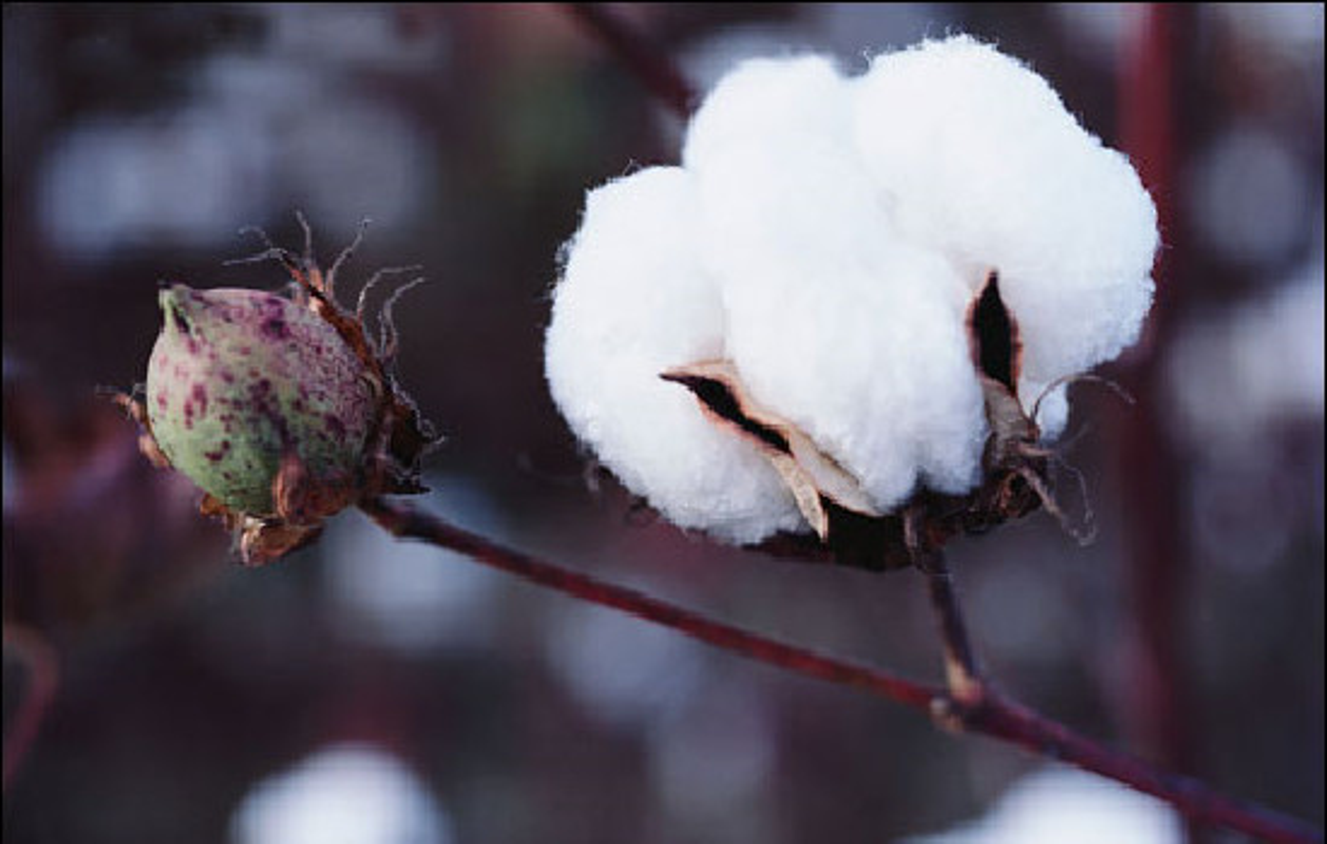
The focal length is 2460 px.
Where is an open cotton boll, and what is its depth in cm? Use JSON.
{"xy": [833, 285], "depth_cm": 31.9}
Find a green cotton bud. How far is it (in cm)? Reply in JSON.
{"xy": [281, 403], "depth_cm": 33.0}
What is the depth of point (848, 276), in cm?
32.1
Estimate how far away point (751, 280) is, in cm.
31.9
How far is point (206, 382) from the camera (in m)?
0.325
